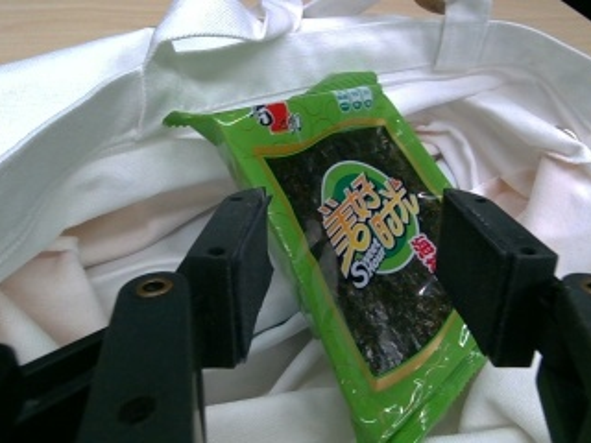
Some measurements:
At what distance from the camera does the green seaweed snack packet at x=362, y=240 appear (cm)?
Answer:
15.8 centimetres
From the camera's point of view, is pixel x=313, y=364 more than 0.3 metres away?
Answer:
Nope
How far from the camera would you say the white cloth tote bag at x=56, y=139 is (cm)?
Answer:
11.5 centimetres
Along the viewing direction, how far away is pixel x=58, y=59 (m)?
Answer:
0.159 metres
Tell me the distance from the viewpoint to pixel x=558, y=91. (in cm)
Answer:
21.6 centimetres
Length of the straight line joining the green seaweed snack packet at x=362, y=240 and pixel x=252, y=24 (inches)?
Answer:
3.8 inches
